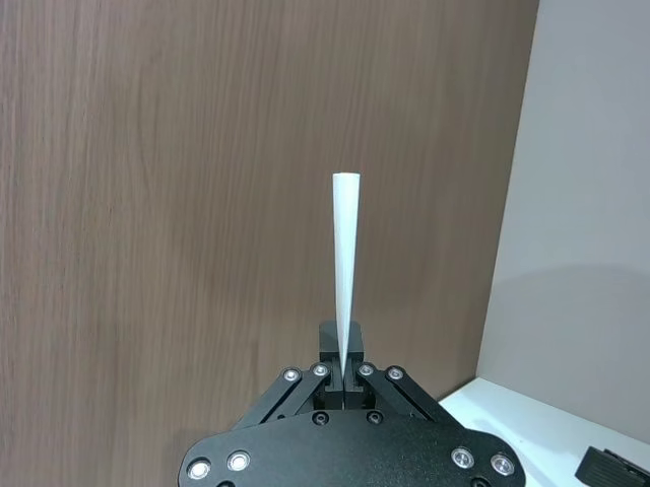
Depth of the straw at 345,264 from the viewer (cm)? Digits only.
=> 15.5
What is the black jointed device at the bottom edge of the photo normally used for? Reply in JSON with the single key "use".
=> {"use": "gripping and holding objects"}
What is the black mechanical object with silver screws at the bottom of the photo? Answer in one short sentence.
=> It is a robotic gripper.
Is the spot at pixel 616,428 nearer than 150 centimeters to the camera or not?
=> Yes
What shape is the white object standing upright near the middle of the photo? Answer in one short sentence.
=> It is long and thin, narrowing toward the bottom.
Find which of the spot at pixel 410,66 and the spot at pixel 463,194 lies farther from the camera.
=> spot at pixel 463,194
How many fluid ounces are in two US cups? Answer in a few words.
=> 16 fluid ounces
How far back from the lens is the spot at pixel 464,259 (cm)? Digits only.
=> 64.5
